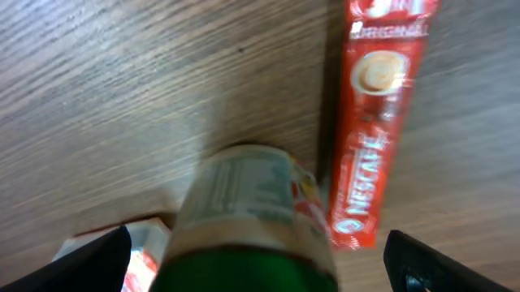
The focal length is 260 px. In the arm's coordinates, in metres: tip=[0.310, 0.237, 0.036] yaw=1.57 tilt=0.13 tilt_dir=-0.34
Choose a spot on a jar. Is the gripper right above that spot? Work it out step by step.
Jar: pixel (248, 219)
Where the gripper would land: (261, 163)
Gap right in the image ~ -0.002 m
Gap up in the image ~ 0.015 m (as if seen from straight overhead; perspective puts the point's pixel below the landing spot)
Image right, in the arm's axes = (cos(yaw), sin(yaw)) = (cos(1.57), sin(1.57)) = (0.001, 1.000)
Image up, in the arm's axes = (-sin(yaw), cos(yaw)) = (-1.000, 0.001)
Move = gap right * image right + gap up * image up = -0.002 * (0.001, 1.000) + 0.015 * (-1.000, 0.001) = (-0.015, -0.002) m
New position = tip + move = (0.310, 0.237) + (-0.015, -0.002) = (0.295, 0.235) m
Distance to move = sqrt((-0.015)**2 + (-0.002)**2) = 0.015 m
Lined up (within 0.02 m)? 0.015 < 0.02, so yes
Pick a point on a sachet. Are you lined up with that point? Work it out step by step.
Sachet: pixel (378, 122)
Where the gripper would land: (261, 163)
Gap right in the image ~ 0.048 m
Gap up in the image ~ 0.032 m
Image right, in the arm's axes = (cos(yaw), sin(yaw)) = (cos(1.57), sin(1.57)) = (0.001, 1.000)
Image up, in the arm's axes = (-sin(yaw), cos(yaw)) = (-1.000, 0.001)
Move = gap right * image right + gap up * image up = 0.048 * (0.001, 1.000) + 0.032 * (-1.000, 0.001) = (-0.032, 0.048) m
New position = tip + move = (0.310, 0.237) + (-0.032, 0.048) = (0.278, 0.285) m
Distance to move = sqrt((-0.032)**2 + 0.048**2) = 0.058 m
Lined up (within 0.02 m)? 0.058 >= 0.02, so no
